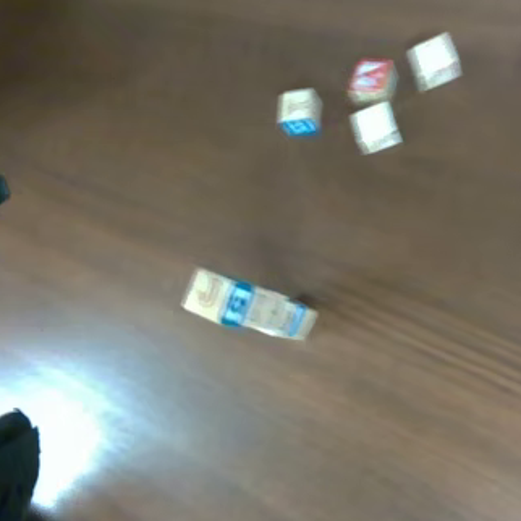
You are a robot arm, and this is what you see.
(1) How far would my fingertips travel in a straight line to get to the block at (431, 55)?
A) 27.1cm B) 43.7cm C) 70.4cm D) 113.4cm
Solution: B
